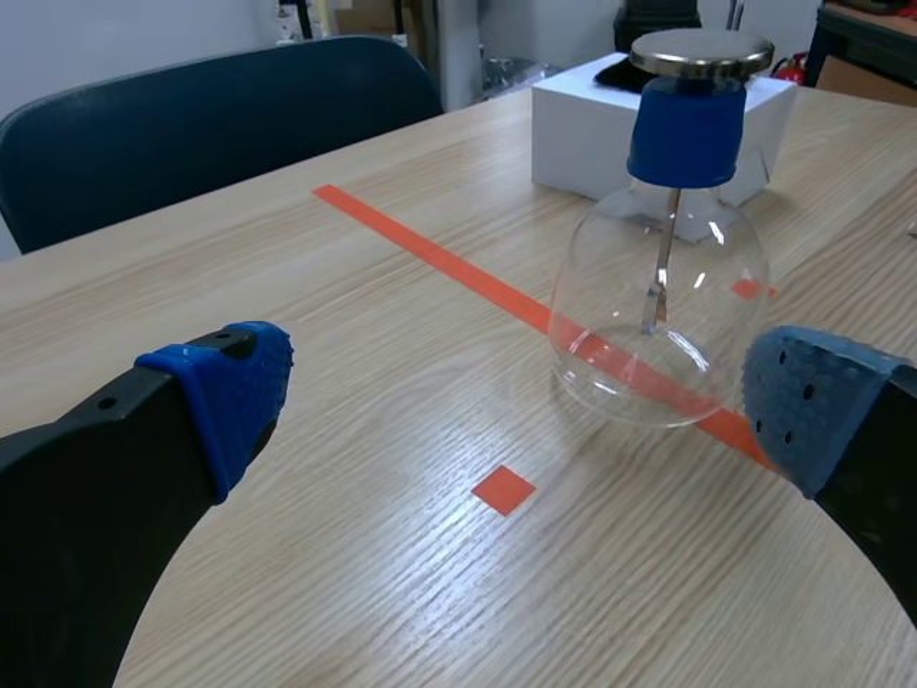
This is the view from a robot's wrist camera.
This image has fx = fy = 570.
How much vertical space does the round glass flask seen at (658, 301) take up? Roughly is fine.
15 cm
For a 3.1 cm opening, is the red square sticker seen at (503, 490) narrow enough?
yes
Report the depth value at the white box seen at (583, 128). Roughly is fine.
41 cm
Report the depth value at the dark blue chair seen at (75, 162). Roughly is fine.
46 cm
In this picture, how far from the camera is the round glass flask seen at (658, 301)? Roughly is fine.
22 cm
